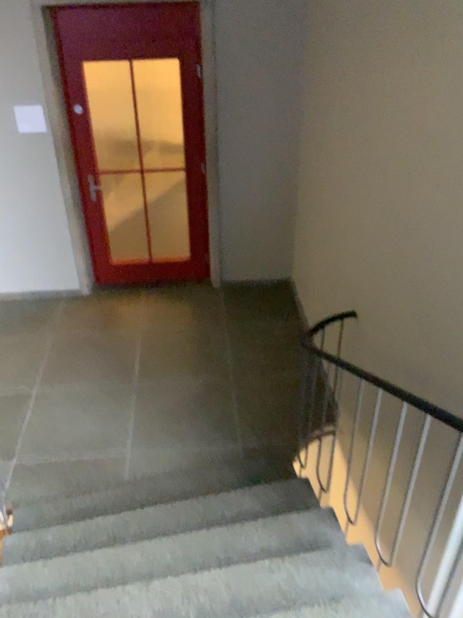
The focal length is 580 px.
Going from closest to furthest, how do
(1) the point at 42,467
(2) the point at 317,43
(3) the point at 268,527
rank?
(3) the point at 268,527
(1) the point at 42,467
(2) the point at 317,43

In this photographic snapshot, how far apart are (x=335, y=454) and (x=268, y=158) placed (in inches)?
99.4

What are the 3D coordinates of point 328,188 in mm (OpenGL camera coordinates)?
(651, 813, -3890)

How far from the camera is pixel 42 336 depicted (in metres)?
4.79

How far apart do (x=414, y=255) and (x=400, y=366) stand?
55cm

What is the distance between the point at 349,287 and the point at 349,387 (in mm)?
601

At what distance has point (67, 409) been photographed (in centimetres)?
408

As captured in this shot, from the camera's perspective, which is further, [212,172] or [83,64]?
[212,172]

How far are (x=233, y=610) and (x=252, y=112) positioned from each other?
3.63m

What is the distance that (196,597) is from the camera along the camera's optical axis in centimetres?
229

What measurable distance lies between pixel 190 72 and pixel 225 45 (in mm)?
369

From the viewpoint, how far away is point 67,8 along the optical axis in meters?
4.13

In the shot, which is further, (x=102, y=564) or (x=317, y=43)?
(x=317, y=43)

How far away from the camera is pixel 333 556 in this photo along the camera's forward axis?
251 centimetres

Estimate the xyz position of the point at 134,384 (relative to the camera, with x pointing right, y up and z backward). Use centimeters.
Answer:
(-72, -56, -430)

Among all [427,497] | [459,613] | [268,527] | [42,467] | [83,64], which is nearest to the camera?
[459,613]

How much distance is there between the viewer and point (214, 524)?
286 cm

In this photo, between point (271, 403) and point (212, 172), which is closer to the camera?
point (271, 403)

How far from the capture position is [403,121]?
8.22 ft

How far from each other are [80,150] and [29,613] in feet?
11.8

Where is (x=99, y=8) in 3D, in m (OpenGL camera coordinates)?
(-0.95, 2.17, -4.14)

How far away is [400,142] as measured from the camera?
255cm

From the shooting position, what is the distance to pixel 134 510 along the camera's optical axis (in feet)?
10.2
